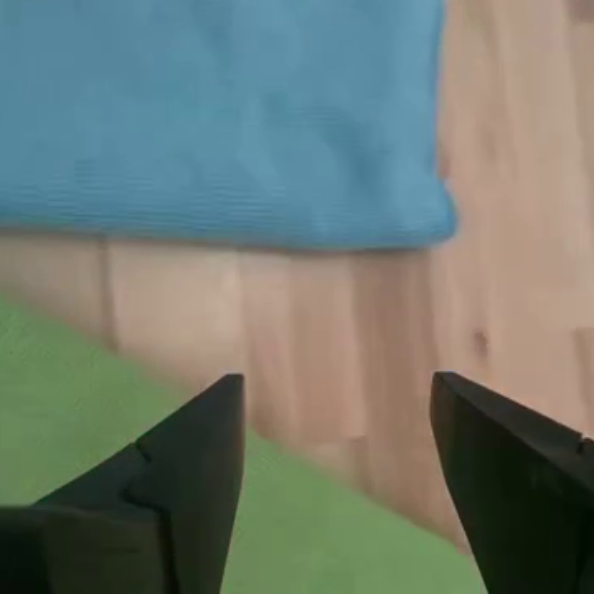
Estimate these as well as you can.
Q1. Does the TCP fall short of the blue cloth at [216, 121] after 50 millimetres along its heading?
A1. Yes

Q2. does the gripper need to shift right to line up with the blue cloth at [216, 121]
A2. No

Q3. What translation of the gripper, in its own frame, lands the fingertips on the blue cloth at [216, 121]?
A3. Left 36 millimetres, up 48 millimetres, forward 108 millimetres

